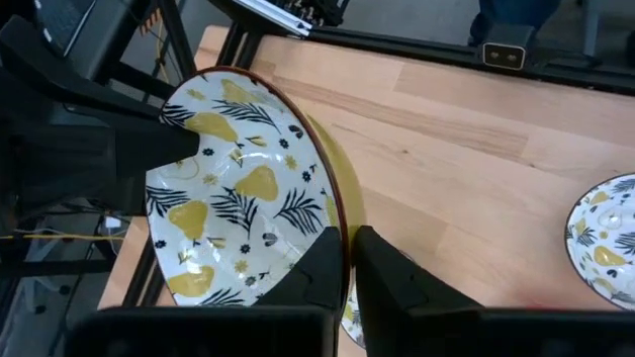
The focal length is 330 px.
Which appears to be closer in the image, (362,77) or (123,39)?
(362,77)

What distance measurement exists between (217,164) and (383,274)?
0.395 feet

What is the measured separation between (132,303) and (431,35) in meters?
1.292

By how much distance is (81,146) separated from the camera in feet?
0.436

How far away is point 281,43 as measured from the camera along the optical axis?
0.602 m

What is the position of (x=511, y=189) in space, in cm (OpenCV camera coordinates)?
(22.0, 1.3, 36.9)

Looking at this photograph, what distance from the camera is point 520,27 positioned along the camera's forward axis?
0.342 meters

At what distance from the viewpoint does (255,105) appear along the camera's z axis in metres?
0.140

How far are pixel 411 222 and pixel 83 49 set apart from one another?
987mm

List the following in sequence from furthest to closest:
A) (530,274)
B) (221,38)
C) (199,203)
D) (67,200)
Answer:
1. (221,38)
2. (530,274)
3. (199,203)
4. (67,200)

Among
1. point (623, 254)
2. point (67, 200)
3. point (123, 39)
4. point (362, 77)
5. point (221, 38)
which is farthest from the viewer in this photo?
point (123, 39)

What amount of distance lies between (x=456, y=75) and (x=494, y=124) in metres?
0.084

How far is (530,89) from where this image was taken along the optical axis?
1.242 feet

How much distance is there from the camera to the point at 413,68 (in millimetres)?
459

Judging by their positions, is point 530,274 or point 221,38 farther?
point 221,38

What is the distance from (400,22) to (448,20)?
190mm

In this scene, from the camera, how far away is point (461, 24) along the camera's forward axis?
1.203 meters

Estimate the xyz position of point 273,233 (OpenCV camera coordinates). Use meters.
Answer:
(-0.023, 0.028, 0.168)

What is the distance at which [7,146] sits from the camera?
0.115 metres

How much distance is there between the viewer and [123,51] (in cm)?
87.7

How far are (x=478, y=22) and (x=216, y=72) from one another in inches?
29.90

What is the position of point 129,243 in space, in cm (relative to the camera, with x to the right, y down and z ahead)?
(-41.7, 14.4, 72.1)

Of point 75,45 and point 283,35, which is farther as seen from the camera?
point 75,45
